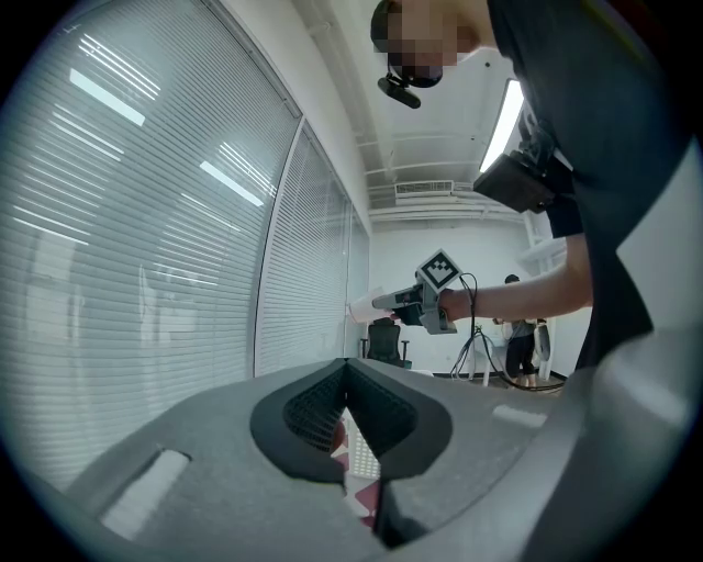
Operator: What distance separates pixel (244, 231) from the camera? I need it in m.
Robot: 0.575
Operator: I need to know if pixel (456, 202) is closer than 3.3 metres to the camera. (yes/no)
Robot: yes
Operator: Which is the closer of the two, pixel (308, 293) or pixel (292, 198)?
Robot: pixel (292, 198)
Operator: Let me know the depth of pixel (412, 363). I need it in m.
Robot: 2.481
